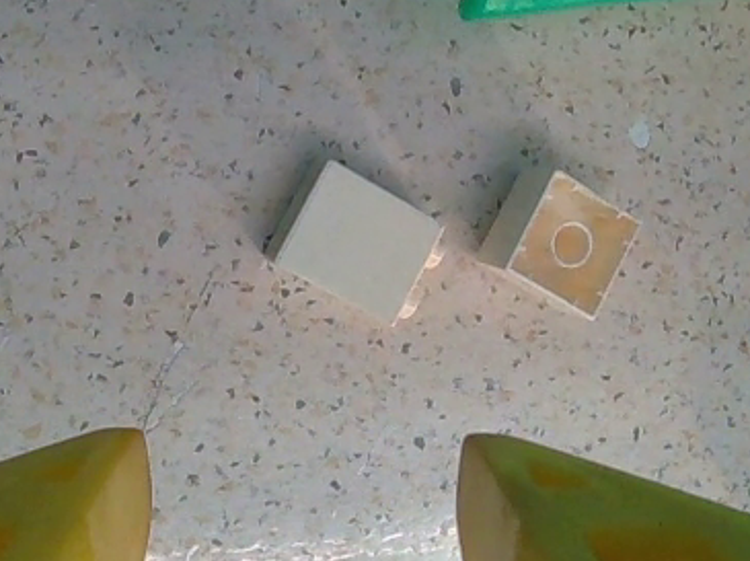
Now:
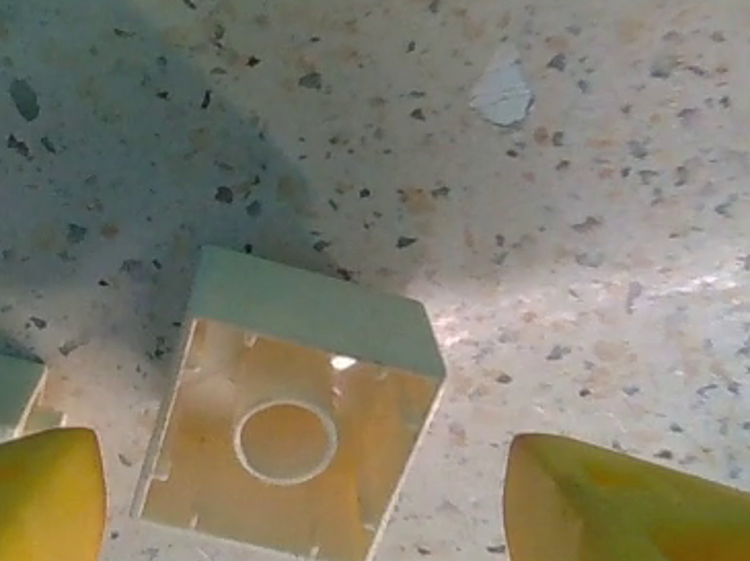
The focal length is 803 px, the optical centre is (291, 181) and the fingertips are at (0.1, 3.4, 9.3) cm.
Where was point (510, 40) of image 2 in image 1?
[645, 112]
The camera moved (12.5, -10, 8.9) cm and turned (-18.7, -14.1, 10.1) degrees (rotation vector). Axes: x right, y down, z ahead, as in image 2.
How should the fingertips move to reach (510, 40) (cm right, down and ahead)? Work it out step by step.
In image 1: (645, 112)
Lens distortion: small
Without the rotation = (645, 112) rotated by (18.7, 14.1, -10.1) degrees = (926, -311)
Disparity in x = 926 − 510 = 416 px
Pixels from centre = 926 − 291 = 635 px
Depth = (focal length × move right − pixels from centre × move ahead) ÷ disparity = (803 × 12.5 − 635 × 8.9) ÷ 416 = (10037.5 − 5651.5) ÷ 416 = 4386 ÷ 416 = 10.5 cm
Right of the camera = (x − centre x) × depth ÷ focal length = (510 − 291) × 10.5 ÷ 803 = 2.9 cm
Down from the camera = (y − centre y) × depth ÷ focal length = (40 − 181) × 10.5 ÷ 803 = -1.8 cm
From the fingertips = (right, down, depth) − fingertips = (2.9, -1.8, 10.5) − (0.1, 3.4, 9.3) = (2.8, -5.2, 1.2) cm
Between the fingers? no
